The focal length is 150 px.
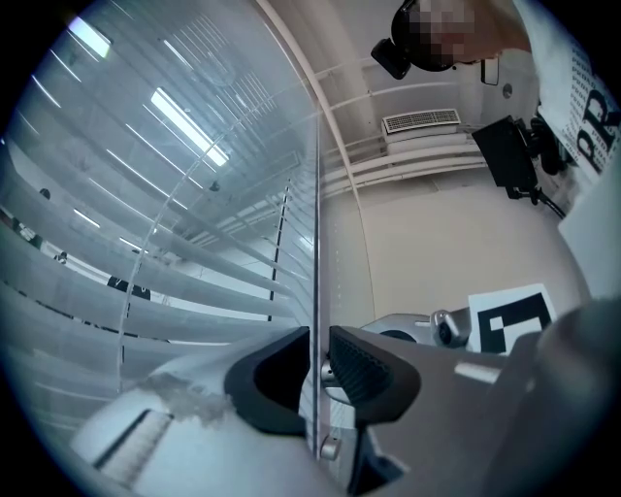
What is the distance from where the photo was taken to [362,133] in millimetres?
1613

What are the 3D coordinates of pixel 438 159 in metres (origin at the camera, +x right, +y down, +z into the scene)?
(1.588, -1.138, 1.348)

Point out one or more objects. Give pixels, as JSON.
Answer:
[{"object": "thin clear plastic wand", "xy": [315, 243]}]

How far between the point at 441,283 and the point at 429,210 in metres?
0.92

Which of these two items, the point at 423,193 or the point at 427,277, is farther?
the point at 423,193

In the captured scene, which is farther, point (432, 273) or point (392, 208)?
point (392, 208)

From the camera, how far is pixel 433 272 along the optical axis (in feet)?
4.21

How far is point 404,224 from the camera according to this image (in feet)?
5.26

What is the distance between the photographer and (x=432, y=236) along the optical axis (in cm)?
141.2

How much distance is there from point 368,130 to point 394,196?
0.97 metres

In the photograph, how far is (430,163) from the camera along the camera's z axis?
4.495 feet

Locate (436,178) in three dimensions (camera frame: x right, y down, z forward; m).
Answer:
(1.760, -1.017, 1.608)

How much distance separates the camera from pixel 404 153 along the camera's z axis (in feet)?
4.49

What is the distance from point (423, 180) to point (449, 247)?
1.05m

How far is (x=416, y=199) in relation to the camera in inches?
64.60

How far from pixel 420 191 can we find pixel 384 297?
1.49 metres

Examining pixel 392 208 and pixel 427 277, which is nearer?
pixel 427 277

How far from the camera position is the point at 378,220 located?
5.764 feet
